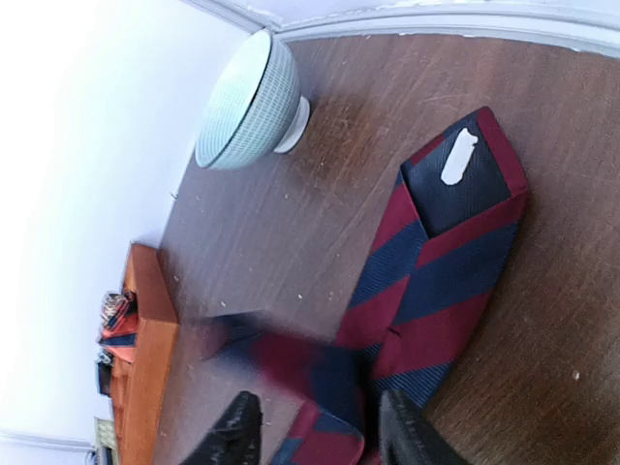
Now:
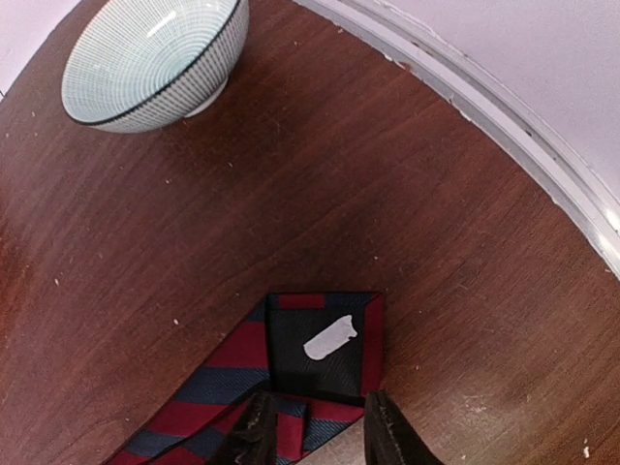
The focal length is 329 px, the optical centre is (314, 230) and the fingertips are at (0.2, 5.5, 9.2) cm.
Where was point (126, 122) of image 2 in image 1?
[232, 151]
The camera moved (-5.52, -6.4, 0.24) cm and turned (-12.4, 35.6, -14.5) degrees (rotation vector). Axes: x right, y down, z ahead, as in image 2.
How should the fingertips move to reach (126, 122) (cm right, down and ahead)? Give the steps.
In image 1: (232, 151)
Lens distortion: significant, but it mostly cancels in the depth
Corrected for the turn = (232, 151) rotated by (12.4, -35.6, 14.5) degrees = (-45, -61)
Parallax in y = -61 - 122 = -183 px
Pixels from centre = -61 - 230 = -291 px
Depth = (focal length * move down - pixels from centre * move ahead) / parallax = (329 * (-6.4) - (-291) * 0.24) / (-183) = (-2105.6 - (-69.84)) / (-183) = -2035.76 / (-183) = 11.1 cm
Right of the camera ~ -7.4 cm
Down from the camera ~ -4.3 cm
From the fingertips = (right, down, depth) - fingertips = (-7.4, -4.3, 11.1) - (0.2, 5.5, 9.2) = (-7.6, -9.8, 1.9) cm
Between the fingers? no
